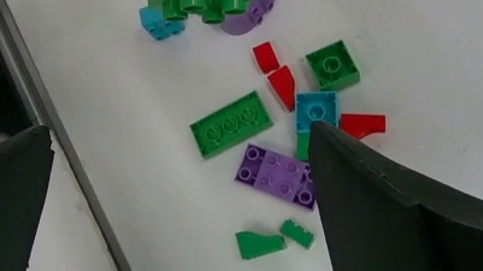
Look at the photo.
If the gripper heads right from where it is now, is it moving toward the green brick at pixel column 240, row 119? True or false? True
In the frame, are the gripper jaws left or right of the purple brick at pixel column 243, row 23? Left
To head to the green brick at pixel column 240, row 119, should the purple brick at pixel column 243, row 23 move down or up in the image? Down
Does forward motion of 33 cm put the gripper's fingertips on the far side of the point level with the green brick at pixel column 240, row 119? True or false? True
